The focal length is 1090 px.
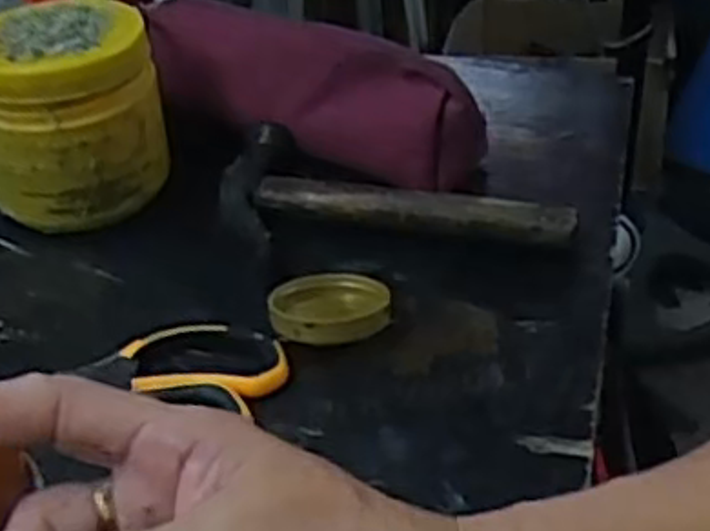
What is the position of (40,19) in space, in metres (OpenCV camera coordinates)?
(-0.164, -0.129, 0.574)

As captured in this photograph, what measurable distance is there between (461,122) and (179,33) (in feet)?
0.624

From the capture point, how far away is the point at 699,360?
4.990 feet

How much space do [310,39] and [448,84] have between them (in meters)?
0.092

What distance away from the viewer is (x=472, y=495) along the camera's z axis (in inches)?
16.99

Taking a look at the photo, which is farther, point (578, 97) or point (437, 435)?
point (578, 97)

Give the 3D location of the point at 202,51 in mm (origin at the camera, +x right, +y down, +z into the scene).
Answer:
(-90, -126, 642)

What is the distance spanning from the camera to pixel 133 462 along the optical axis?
0.299 m

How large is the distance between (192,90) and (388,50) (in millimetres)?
123

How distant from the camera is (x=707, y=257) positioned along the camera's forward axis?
1637 mm

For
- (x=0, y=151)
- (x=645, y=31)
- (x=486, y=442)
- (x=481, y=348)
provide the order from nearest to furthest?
(x=486, y=442) < (x=481, y=348) < (x=0, y=151) < (x=645, y=31)

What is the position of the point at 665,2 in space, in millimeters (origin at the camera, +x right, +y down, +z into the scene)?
(431, -365, 1475)

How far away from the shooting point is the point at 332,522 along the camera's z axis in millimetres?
278

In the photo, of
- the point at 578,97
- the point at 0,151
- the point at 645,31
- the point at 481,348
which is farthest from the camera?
the point at 645,31

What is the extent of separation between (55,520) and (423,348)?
9.09 inches

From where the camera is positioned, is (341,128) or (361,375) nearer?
(361,375)

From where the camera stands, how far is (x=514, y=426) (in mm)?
459

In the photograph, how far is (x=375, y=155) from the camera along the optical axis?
600 mm

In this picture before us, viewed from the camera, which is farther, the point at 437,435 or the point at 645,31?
the point at 645,31

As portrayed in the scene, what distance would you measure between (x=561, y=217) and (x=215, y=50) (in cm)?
23.3

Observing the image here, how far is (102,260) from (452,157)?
19.2 cm

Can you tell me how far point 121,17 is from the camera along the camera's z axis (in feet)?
1.898

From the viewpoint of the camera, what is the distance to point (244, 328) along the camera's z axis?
0.505 meters
